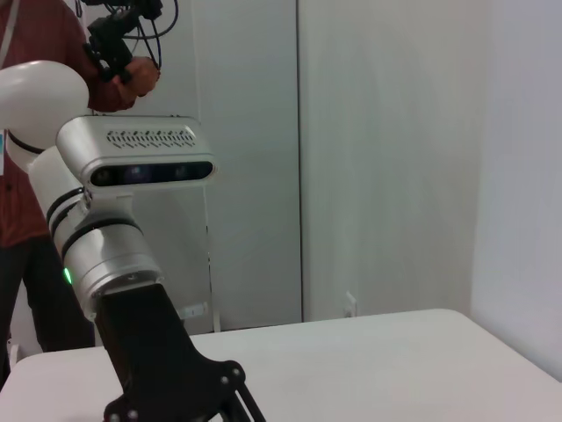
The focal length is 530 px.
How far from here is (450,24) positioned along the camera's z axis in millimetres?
1063

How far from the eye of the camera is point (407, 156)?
124.4 centimetres

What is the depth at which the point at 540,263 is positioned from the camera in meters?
0.657

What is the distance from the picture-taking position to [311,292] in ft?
6.769

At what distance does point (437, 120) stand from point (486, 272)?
45.1cm

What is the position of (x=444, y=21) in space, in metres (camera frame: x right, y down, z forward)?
(0.317, -0.384, 1.079)

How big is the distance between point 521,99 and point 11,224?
1.056m

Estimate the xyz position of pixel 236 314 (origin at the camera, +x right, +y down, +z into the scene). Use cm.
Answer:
(-20.9, 42.4, 221.7)

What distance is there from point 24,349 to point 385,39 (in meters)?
1.792

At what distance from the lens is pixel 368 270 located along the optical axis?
1513 millimetres

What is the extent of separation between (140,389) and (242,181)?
179.1cm

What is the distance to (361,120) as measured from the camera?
58.47 inches

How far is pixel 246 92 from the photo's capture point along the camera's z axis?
6.569 ft

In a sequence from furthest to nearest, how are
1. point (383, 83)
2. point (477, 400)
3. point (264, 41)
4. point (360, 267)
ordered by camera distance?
point (264, 41) > point (360, 267) > point (383, 83) > point (477, 400)

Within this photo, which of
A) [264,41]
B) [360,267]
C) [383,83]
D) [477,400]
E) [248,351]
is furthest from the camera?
[264,41]

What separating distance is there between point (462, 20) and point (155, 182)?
854mm

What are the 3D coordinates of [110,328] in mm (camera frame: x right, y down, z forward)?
(-111, 73, 338)

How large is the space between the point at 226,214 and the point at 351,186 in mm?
688

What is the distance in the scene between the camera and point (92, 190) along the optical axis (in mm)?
343

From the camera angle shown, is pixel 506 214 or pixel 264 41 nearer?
pixel 506 214

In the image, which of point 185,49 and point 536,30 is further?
point 185,49

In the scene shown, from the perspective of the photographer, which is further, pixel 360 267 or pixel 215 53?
pixel 215 53

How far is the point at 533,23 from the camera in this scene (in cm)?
64.3
